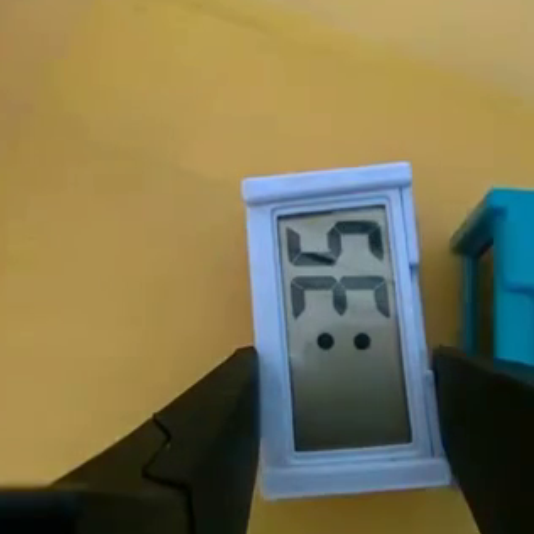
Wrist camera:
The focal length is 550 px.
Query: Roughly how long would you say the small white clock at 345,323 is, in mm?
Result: About 62 mm.
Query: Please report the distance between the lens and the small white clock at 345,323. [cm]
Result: About 10.8 cm.
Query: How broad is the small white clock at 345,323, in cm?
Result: About 3.3 cm.
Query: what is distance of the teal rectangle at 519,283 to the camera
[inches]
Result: About 4.0 in.
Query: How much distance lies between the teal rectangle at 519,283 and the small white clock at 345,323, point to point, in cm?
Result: About 3.3 cm.
